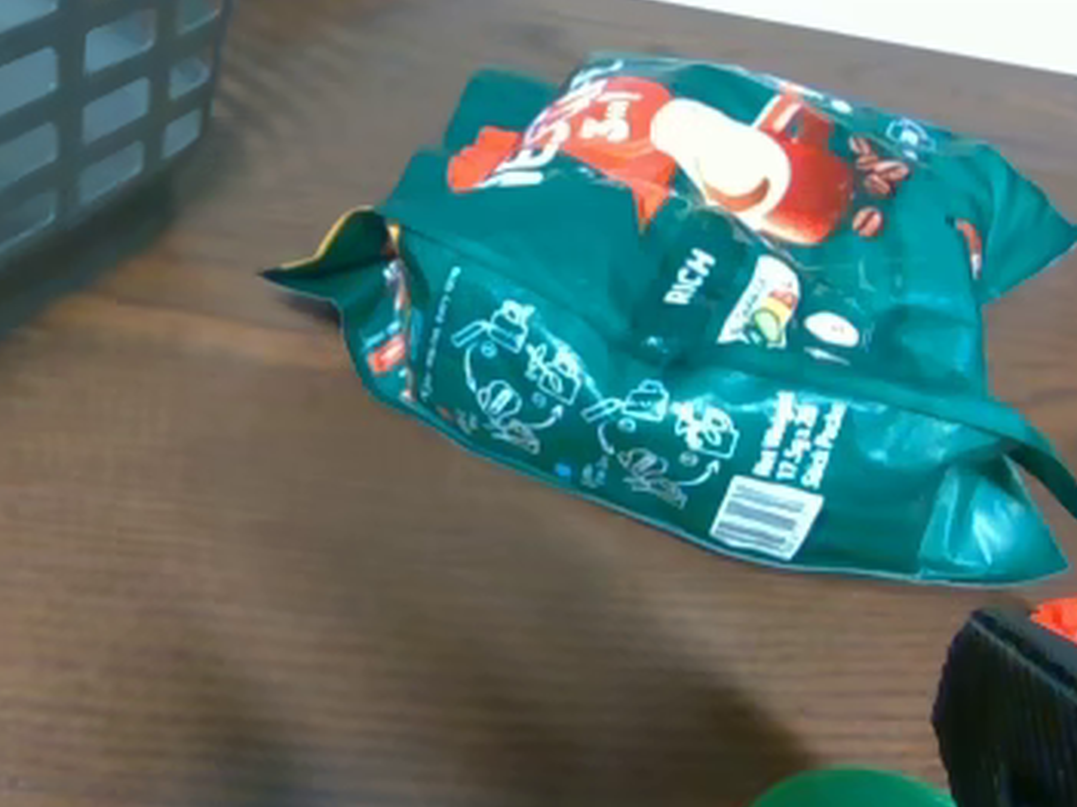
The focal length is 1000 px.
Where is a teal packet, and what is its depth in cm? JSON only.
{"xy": [652, 323], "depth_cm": 27.7}
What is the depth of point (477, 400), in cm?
29.2
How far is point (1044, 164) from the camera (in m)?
0.529
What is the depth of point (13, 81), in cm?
24.9
